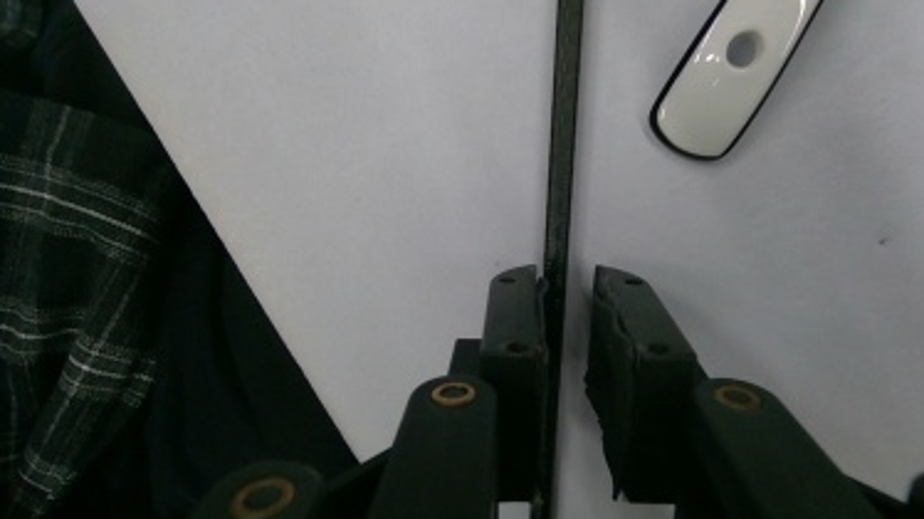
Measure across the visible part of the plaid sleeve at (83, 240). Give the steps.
Physical size ≈ 13.4 cm
Edges: (83, 468), (84, 114)
Apparent size = √((84 - 83)² + (468 - 114)²) = 354 px
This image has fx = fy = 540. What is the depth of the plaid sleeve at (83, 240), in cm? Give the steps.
Depth = focal length · physical size / apparent size = 540 · 13.4 / 354 = 20.4 cm
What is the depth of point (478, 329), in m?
0.112
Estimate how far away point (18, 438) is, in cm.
20.5
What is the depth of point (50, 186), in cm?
19.3
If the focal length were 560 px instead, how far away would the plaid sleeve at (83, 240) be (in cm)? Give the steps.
Depth = focal length · physical size / apparent size = 560 · 13.4 / 354 = 21.2 cm
